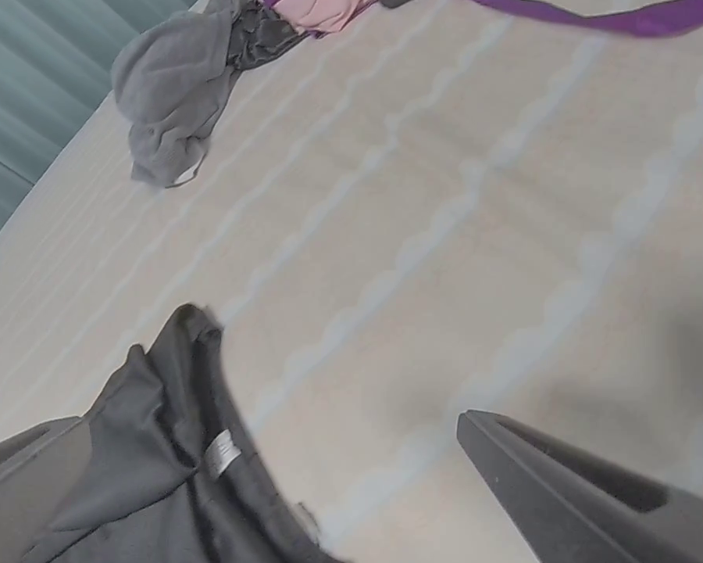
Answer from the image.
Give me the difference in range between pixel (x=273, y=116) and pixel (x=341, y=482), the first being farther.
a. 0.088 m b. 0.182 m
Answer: b. 0.182 m
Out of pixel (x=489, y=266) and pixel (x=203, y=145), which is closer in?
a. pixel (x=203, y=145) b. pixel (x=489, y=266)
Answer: b. pixel (x=489, y=266)
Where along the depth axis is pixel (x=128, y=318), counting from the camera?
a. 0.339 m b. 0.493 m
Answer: a. 0.339 m
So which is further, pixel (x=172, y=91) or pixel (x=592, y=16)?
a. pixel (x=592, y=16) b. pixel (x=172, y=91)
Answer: b. pixel (x=172, y=91)
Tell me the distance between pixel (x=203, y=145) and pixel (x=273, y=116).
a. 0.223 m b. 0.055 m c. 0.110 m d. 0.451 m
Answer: c. 0.110 m
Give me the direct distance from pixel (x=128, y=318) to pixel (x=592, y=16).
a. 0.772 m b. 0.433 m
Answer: b. 0.433 m
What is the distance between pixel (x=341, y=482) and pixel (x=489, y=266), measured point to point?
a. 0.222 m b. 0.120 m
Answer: b. 0.120 m
